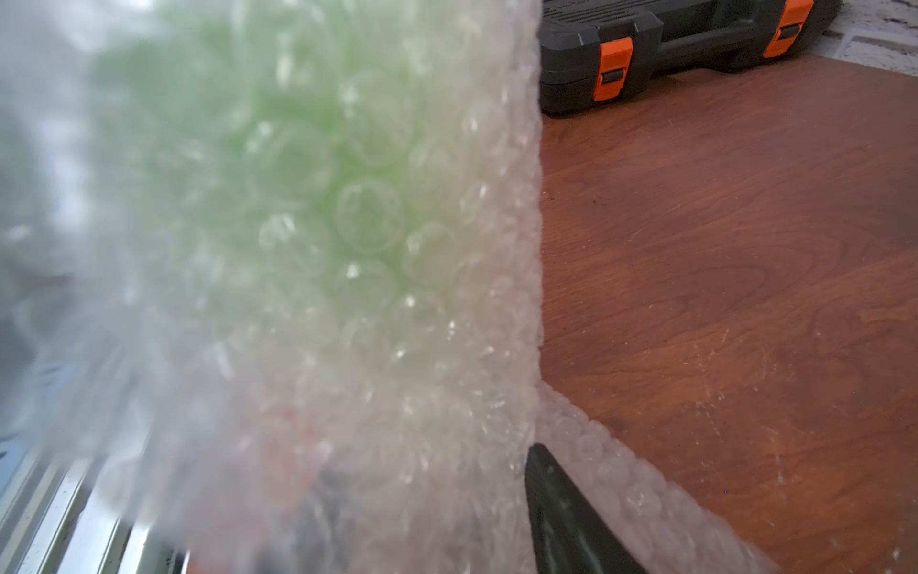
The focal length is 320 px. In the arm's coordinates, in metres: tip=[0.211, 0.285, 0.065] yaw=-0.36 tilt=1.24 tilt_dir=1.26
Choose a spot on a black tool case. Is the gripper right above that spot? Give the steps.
Black tool case: pixel (610, 42)
Spot straight below the gripper: (464, 507)
Offset right in the picture ≈ 0.164 m
Offset up in the picture ≈ 0.348 m
Picture right, in the arm's axes = (cos(yaw), sin(yaw)) = (cos(-0.36), sin(-0.36)) = (0.936, -0.352)
Picture up, in the arm's axes = (-sin(yaw), cos(yaw)) = (0.352, 0.936)
Move = offset right × picture right + offset up × picture up = 0.164 × (0.936, -0.352) + 0.348 × (0.352, 0.936) = (0.276, 0.268) m
Target = tip + move = (0.211, 0.285) + (0.276, 0.268) = (0.487, 0.553) m
Distance to move = √(0.276² + 0.268²) = 0.385 m
Lined up (within 0.02 m)? 0.385 ≥ 0.02, so no
